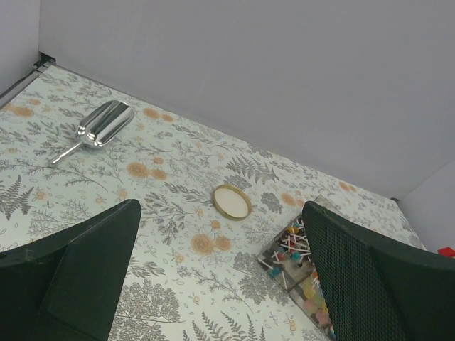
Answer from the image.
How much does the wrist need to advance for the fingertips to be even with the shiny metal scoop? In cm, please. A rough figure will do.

approx. 29 centimeters

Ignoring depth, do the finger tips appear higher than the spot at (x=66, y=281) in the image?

yes

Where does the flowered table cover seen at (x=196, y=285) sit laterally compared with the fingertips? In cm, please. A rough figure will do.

left 4 centimeters

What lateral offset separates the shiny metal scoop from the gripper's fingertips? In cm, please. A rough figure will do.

left 22 centimeters

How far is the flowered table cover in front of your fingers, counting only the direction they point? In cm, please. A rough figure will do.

approx. 5 centimeters

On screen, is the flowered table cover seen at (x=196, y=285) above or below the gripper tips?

below

